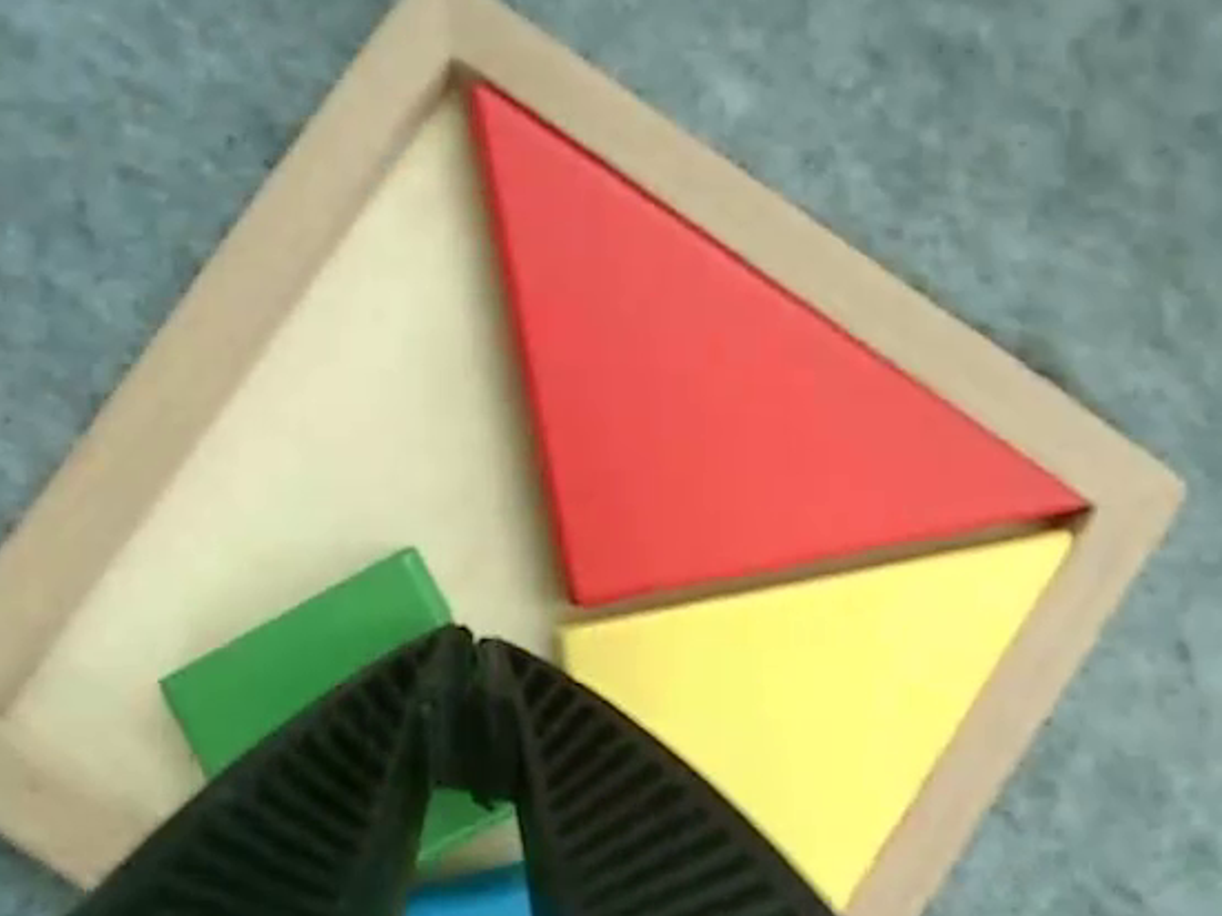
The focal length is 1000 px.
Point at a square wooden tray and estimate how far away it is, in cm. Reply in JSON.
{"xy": [318, 415], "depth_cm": 12.7}
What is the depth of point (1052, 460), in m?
0.13
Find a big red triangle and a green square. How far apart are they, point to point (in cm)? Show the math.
Big red triangle: pixel (726, 435), depth ≈ 12.5 cm
Green square: pixel (242, 690), depth ≈ 12.0 cm
Difference across the image ≈ 6.7 cm
Depth difference = 12.5 - 12.0 = 0.5 cm
Total distance = √(difference across the image² + depth difference²) = √(6.7² + 0.5²) = 6.7 cm
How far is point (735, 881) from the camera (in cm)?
8.4
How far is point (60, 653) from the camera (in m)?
0.12
